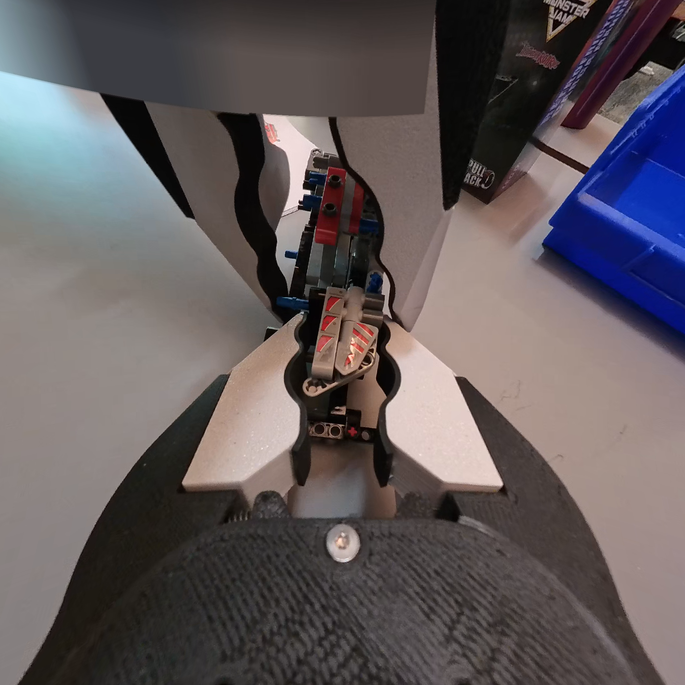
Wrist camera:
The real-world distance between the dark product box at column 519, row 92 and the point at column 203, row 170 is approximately 9.8 inches.
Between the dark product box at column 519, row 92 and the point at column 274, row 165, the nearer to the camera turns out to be the point at column 274, row 165.
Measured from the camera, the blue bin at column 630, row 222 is 8.0 inches away.
